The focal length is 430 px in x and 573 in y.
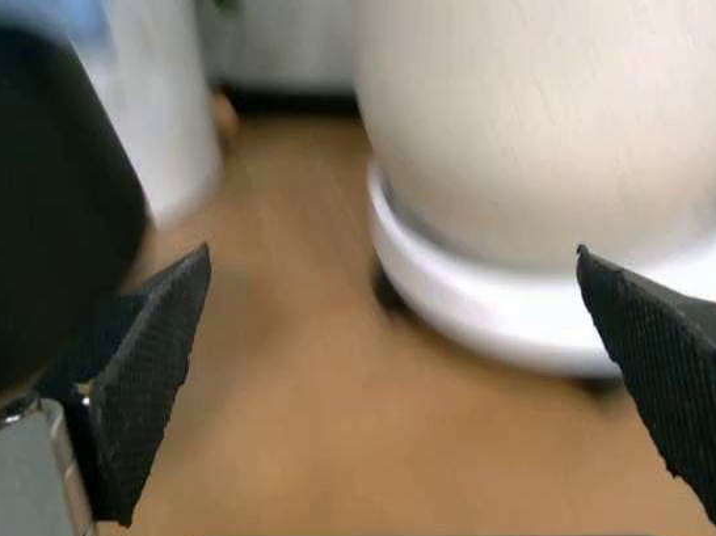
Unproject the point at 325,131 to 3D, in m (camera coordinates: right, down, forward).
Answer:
(-0.065, -0.210, 0.862)

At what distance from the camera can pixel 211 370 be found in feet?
1.541

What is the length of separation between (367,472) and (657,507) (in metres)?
0.221

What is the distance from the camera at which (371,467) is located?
372 millimetres

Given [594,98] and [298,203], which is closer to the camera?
[594,98]

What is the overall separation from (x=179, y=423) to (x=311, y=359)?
142 millimetres

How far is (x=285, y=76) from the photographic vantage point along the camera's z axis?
3.428ft

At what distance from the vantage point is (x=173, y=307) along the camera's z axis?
9.5 centimetres

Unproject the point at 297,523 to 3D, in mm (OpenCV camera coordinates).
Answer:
(-50, 157, 347)

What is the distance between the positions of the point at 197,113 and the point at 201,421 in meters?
0.524

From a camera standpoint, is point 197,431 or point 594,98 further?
point 197,431

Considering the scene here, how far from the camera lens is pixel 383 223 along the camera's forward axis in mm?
440

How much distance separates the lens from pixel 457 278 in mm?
391

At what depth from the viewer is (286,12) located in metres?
0.969

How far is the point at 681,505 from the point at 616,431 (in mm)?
56

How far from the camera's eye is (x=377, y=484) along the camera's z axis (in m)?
0.361

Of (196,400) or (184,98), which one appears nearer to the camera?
(196,400)

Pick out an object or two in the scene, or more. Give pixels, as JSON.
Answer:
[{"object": "dark bin", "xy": [11, 198]}]
